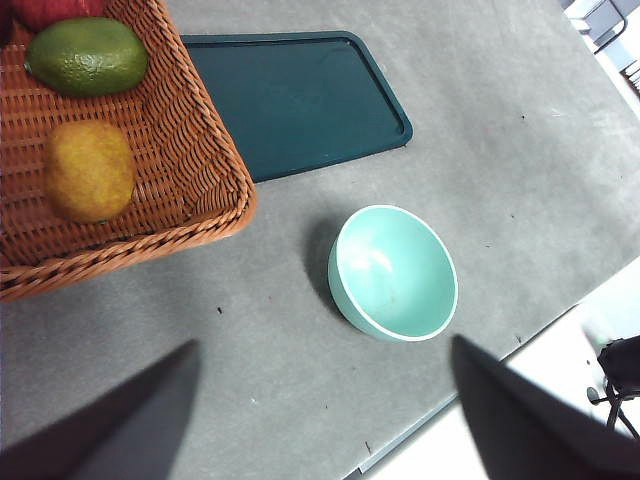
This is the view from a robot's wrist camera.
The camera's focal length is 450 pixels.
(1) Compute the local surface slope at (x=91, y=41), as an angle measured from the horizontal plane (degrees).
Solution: approx. 9°
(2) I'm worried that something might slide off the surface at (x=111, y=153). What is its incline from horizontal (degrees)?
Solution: approx. 17°
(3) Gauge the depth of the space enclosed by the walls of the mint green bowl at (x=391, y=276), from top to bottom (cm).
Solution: approx. 5 centimetres
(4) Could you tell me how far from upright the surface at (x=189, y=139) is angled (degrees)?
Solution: approx. 27°
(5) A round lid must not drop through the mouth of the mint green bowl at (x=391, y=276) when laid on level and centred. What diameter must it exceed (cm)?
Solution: approx. 11 centimetres
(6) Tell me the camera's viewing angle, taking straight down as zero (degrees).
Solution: approx. 36°
